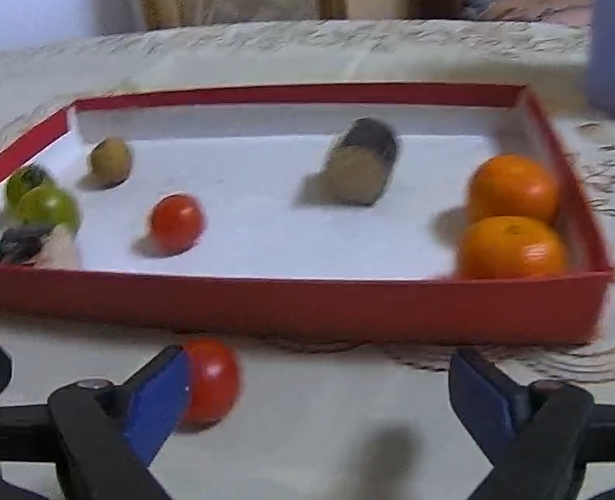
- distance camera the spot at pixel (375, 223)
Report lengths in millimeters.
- Approx. 277 millimeters.
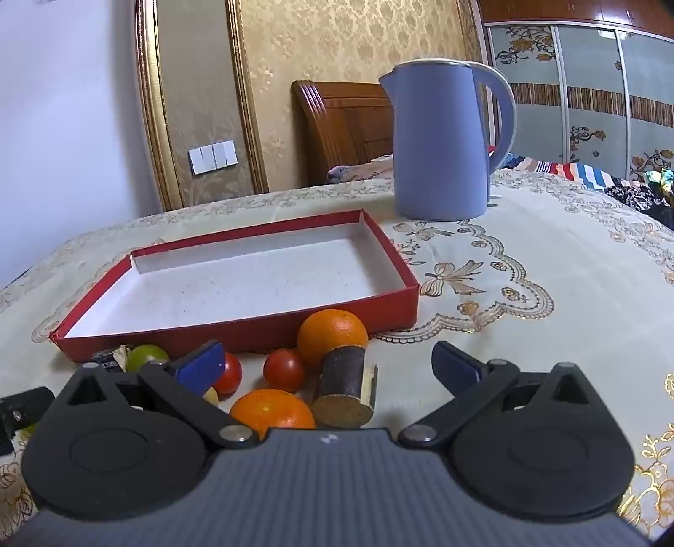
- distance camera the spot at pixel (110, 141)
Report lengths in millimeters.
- Approx. 810 millimeters.
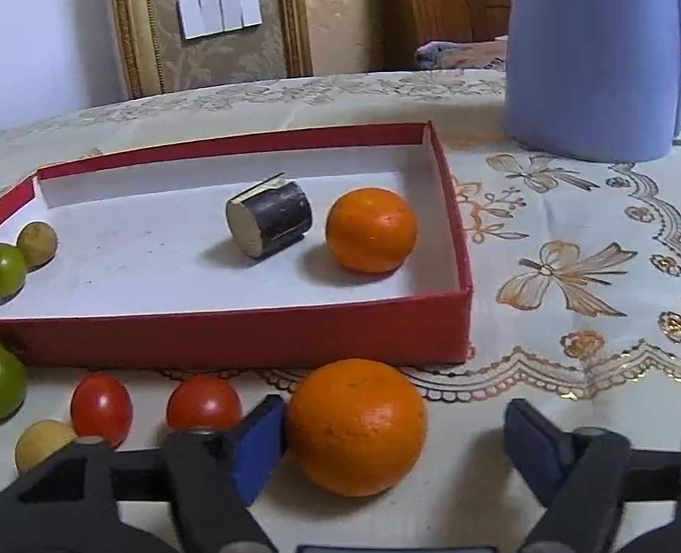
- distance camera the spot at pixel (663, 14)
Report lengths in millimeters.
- Approx. 291 millimeters.
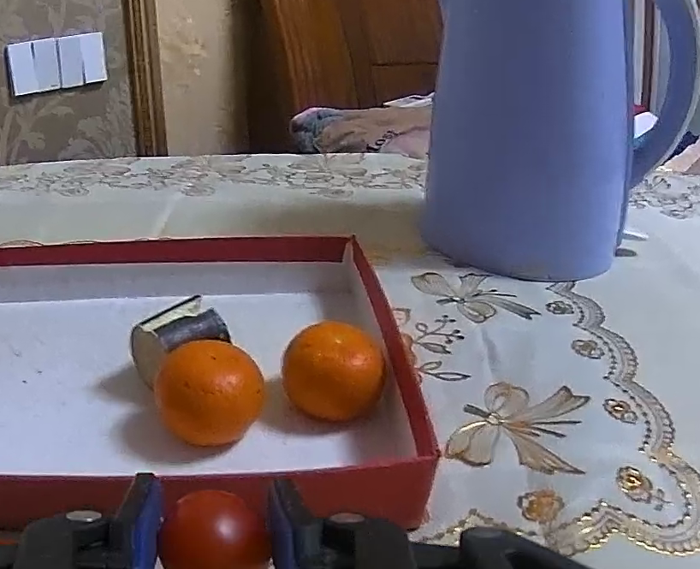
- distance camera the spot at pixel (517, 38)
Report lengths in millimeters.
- Approx. 376 millimeters.
